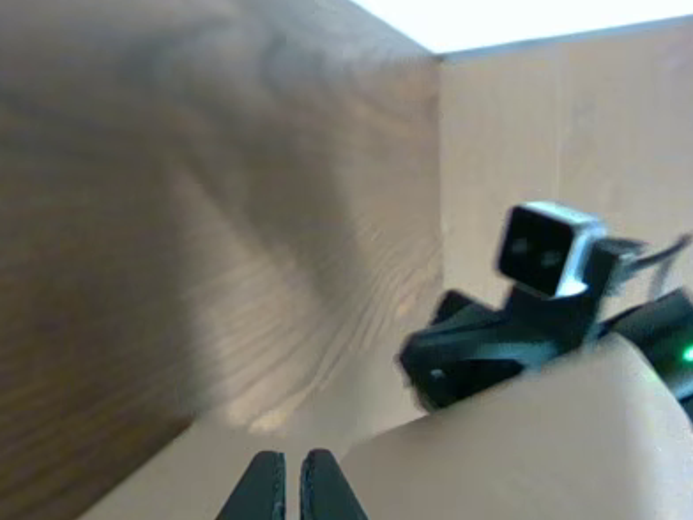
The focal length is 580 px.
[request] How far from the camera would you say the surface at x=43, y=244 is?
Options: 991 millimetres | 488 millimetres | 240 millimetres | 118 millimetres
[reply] 240 millimetres
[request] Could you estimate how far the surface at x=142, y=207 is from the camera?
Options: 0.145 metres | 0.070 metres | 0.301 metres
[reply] 0.301 metres
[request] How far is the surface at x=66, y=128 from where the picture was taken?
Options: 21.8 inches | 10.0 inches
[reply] 10.0 inches
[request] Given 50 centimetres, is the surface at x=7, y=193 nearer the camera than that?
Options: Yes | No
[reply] Yes
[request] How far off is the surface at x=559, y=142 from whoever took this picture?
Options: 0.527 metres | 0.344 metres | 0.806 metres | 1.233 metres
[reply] 0.806 metres
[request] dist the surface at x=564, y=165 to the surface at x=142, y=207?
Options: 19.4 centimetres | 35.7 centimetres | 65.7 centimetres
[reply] 65.7 centimetres
